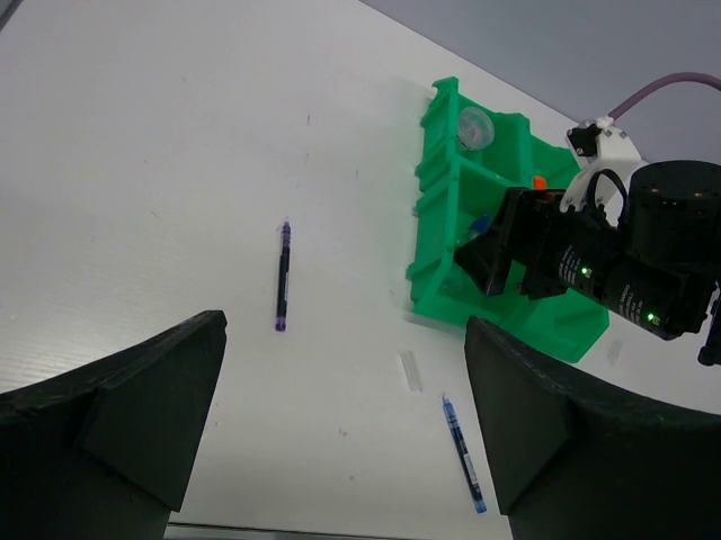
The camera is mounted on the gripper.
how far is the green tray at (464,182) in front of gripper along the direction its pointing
33.7cm.
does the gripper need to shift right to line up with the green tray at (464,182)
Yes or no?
Yes.
